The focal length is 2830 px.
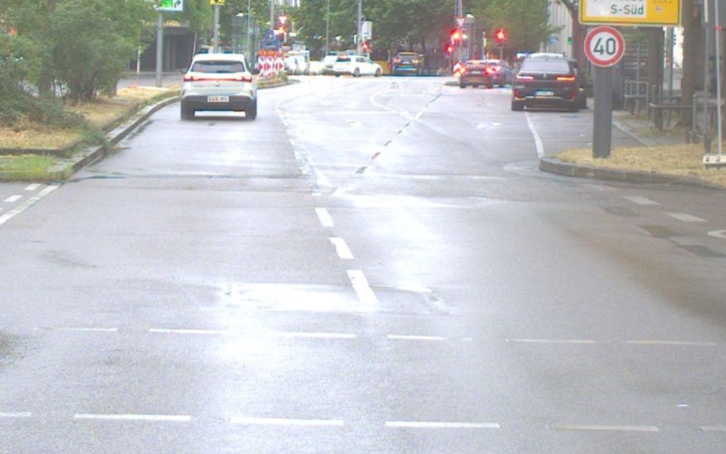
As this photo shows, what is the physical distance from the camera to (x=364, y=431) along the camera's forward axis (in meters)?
12.4

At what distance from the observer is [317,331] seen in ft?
55.9

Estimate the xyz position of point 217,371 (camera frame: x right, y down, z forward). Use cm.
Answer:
(-76, 75, 1476)

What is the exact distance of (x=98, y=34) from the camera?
55168mm

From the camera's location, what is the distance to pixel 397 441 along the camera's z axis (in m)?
12.2

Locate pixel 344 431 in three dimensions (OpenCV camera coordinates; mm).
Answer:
(-81, 879, 12304)

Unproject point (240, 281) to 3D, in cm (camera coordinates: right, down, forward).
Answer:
(-89, 39, 2063)

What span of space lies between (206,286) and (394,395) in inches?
258

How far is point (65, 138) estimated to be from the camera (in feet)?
144

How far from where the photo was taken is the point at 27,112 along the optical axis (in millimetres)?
48118

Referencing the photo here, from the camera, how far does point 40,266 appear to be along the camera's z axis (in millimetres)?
21992

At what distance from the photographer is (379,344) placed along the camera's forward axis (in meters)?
16.3

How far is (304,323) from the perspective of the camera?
1755cm

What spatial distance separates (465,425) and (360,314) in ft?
17.8
